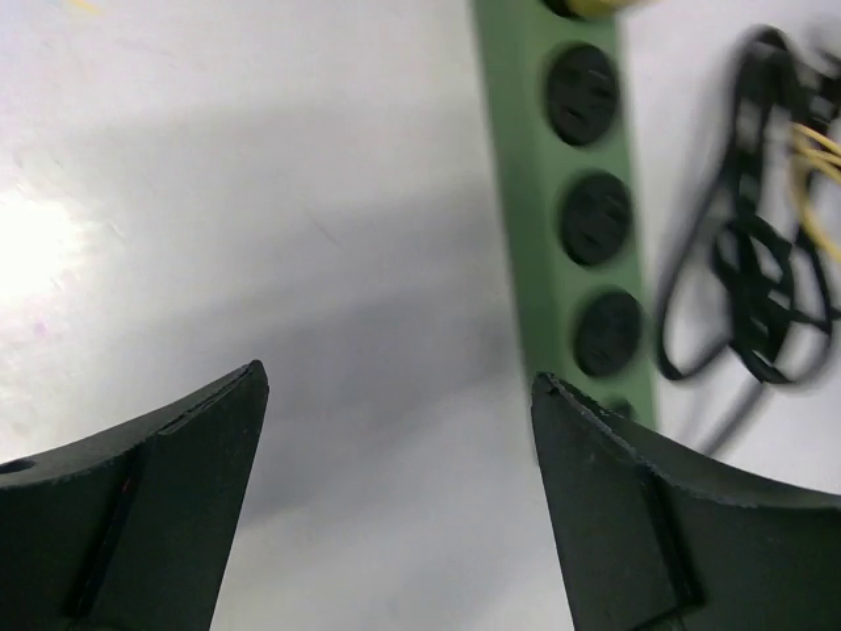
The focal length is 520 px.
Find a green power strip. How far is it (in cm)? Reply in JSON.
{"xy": [542, 167], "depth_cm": 18.1}
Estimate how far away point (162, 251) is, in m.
0.16
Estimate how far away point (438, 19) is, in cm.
18.6
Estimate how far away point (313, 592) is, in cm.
19.0
